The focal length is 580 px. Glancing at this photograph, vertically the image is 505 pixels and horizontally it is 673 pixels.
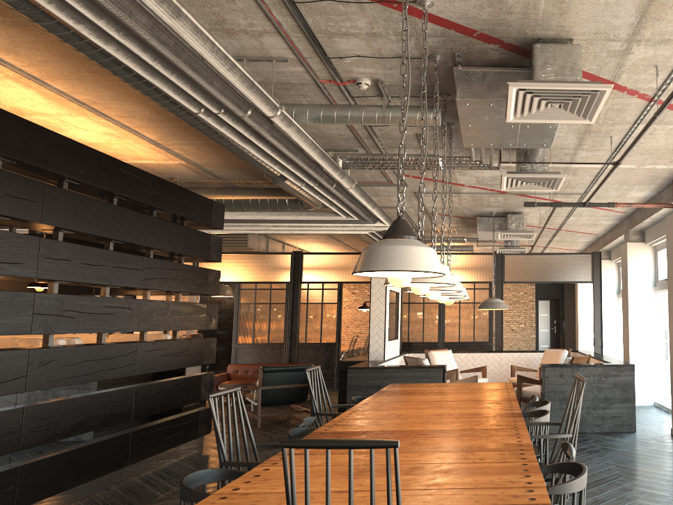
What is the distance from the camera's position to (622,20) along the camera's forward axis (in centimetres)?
301

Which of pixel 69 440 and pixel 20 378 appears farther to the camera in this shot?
pixel 69 440

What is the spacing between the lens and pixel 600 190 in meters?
7.05

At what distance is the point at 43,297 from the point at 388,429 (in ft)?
9.43

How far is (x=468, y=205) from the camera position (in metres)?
8.53

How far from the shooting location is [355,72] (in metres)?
4.21

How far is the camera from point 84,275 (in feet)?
17.5

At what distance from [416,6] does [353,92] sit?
138 cm

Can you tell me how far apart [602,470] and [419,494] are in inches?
146

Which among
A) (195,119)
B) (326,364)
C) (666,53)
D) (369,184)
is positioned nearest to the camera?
(666,53)

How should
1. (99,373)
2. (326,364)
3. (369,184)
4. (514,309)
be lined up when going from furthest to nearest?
(514,309)
(326,364)
(369,184)
(99,373)

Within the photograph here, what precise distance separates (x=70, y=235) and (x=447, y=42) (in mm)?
3492

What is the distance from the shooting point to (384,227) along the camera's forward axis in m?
8.58

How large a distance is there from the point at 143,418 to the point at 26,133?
274 cm

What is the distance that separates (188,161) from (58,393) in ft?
9.10

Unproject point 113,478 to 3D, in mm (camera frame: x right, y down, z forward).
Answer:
(-1778, 1922, 5774)

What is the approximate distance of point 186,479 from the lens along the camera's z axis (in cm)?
273

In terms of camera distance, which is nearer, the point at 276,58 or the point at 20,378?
the point at 276,58

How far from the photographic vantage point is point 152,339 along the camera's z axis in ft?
23.2

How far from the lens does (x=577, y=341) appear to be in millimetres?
14022

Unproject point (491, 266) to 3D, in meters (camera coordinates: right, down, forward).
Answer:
(2.95, 0.29, 11.15)

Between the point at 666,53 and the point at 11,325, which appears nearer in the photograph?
the point at 666,53

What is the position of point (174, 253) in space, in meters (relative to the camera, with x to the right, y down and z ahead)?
(-1.54, 0.01, 6.67)
